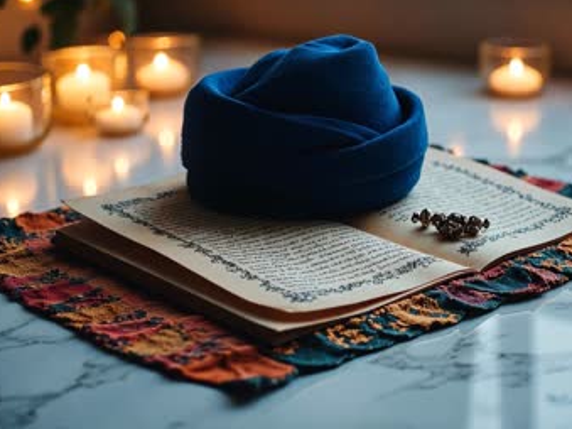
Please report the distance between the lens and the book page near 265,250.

approx. 140.0cm

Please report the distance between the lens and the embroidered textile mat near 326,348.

approx. 128.2cm

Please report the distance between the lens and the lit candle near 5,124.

approx. 170.3cm

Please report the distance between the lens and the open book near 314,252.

approx. 140.1cm

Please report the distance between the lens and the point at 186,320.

approx. 132.1cm

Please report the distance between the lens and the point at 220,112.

approx. 144.0cm

